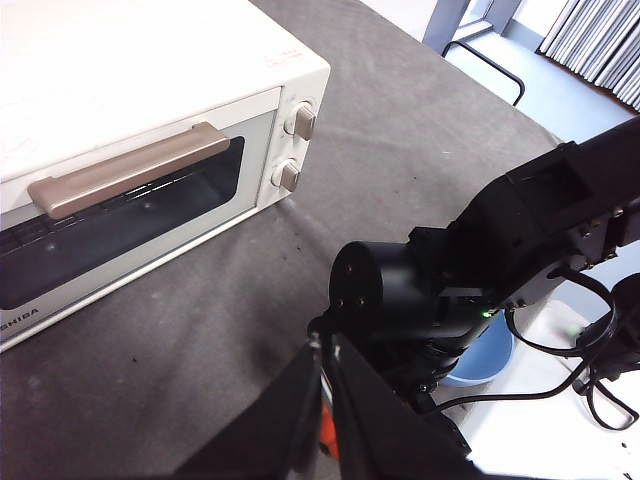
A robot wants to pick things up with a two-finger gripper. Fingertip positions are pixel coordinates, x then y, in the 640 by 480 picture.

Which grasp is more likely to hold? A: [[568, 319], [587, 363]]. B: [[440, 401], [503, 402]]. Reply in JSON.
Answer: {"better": "A", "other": "finger_hits_object"}

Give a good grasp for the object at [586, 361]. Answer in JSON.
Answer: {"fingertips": [[561, 317], [591, 369]]}

